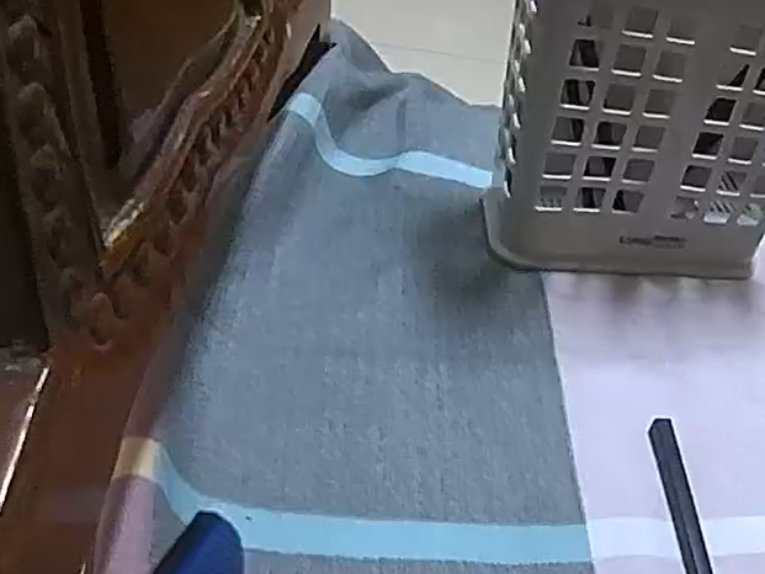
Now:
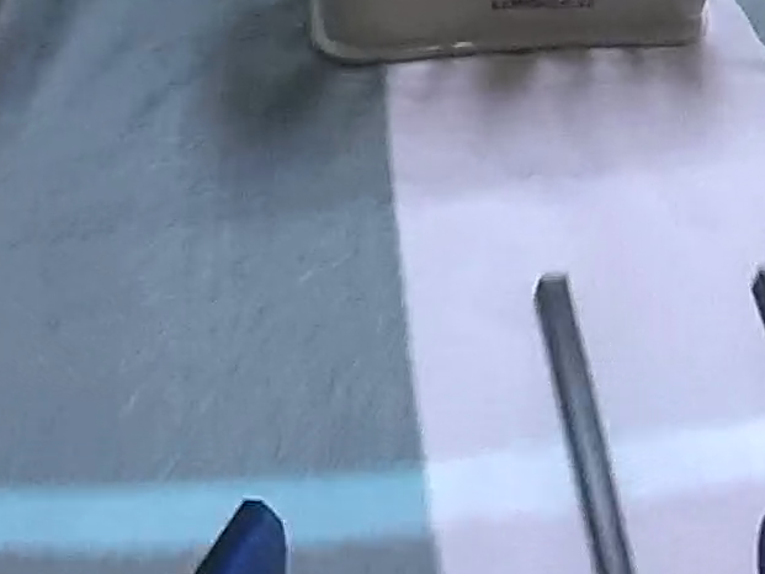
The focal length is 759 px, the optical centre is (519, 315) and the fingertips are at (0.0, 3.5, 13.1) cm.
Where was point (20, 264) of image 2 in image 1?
[284, 364]
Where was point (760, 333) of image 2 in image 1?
out of view
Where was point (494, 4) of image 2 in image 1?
[621, 239]
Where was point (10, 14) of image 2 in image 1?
[266, 177]
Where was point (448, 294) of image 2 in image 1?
[594, 425]
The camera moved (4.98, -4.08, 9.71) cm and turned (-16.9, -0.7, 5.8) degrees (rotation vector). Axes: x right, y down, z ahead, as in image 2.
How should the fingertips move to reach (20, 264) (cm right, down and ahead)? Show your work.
Match in image 1: (284, 364)
Lens distortion: too large to triangulate
Depth by eye ≈ 17.6 cm
Right of the camera ≈ -13.8 cm
Down from the camera ≈ -1.4 cm
From the fingertips = (right, down, depth) - fingertips = (-13.8, -1.4, 17.6) - (0.0, 3.5, 13.1) = (-13.8, -4.9, 4.5) cm
If I closed now, would that point be between the fingertips? no
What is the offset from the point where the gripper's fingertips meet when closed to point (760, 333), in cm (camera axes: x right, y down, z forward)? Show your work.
Match in image 1: out of view, so can't triangulate
Depth by eye ≈ 19.0 cm
Right of the camera ≈ 6.3 cm
Down from the camera ≈ 0.5 cm
From the fingertips = (right, down, depth) - fingertips = (6.3, 0.5, 19.0) - (0.0, 3.5, 13.1) = (6.3, -3.0, 5.9) cm
If I closed now, would that point be between the fingertips? no
